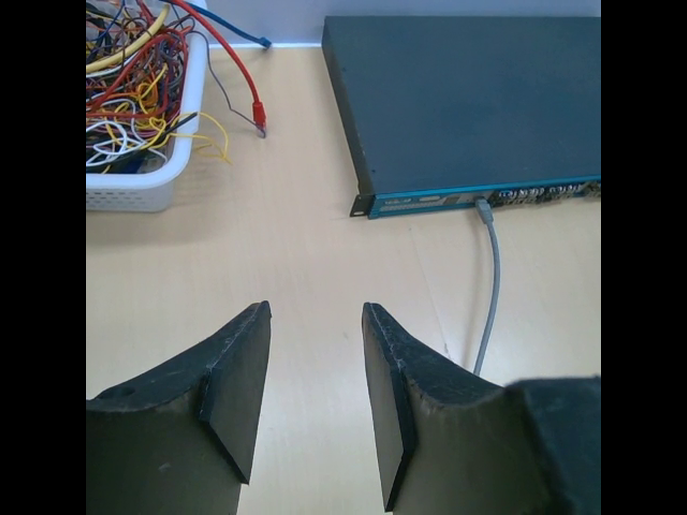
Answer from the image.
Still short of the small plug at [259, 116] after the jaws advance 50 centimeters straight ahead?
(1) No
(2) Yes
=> (1) No
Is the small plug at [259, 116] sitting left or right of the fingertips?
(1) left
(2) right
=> (1) left
